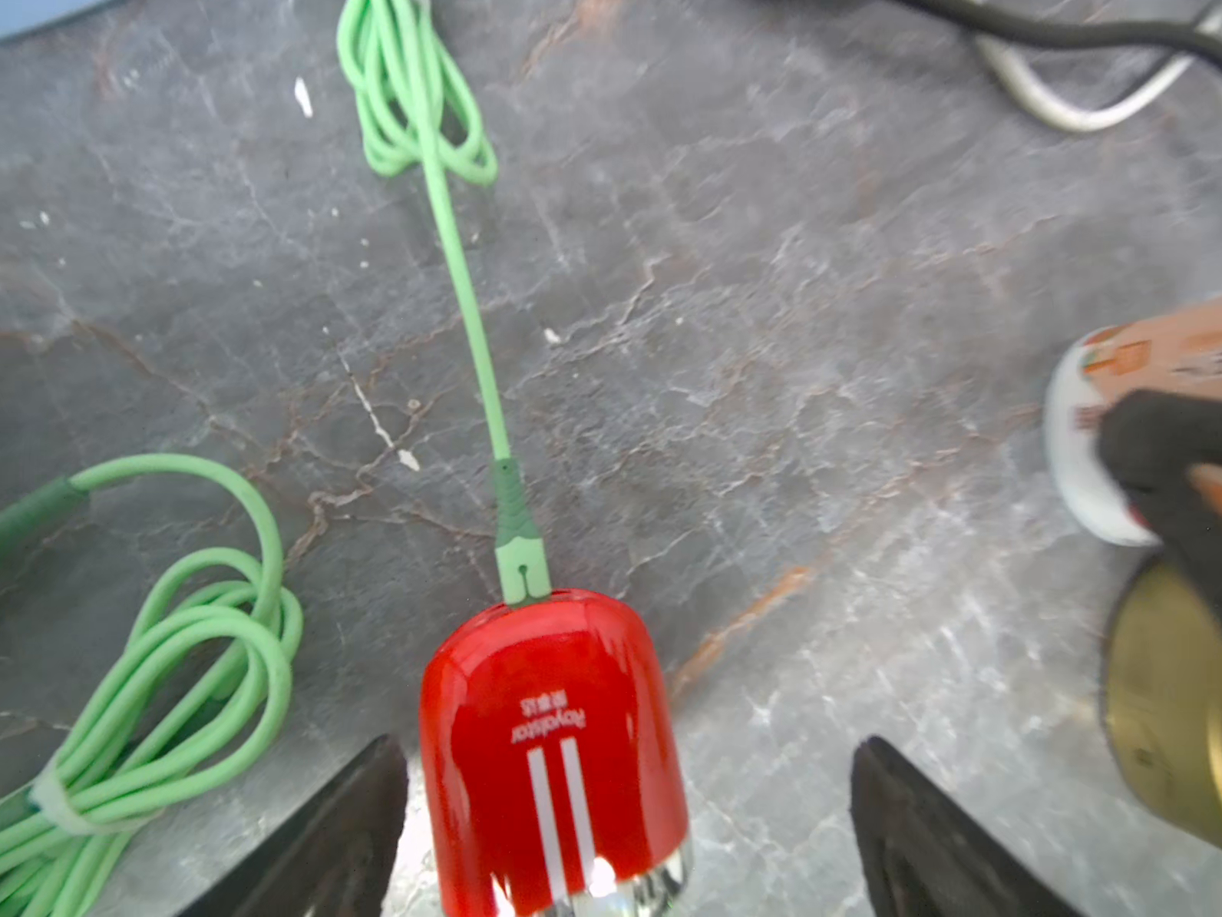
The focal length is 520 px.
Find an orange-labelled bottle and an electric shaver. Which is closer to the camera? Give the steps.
Orange-labelled bottle: pixel (1190, 370), depth ≈ 14.4 cm
Electric shaver: pixel (549, 753), depth ≈ 10.5 cm
Depths: 10.5 < 14.4
Closer to the camera: electric shaver
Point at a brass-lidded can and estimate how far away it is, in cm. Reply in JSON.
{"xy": [1190, 713], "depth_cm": 15.8}
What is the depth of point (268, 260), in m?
0.127
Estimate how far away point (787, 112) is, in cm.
16.2
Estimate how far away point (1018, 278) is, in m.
0.180
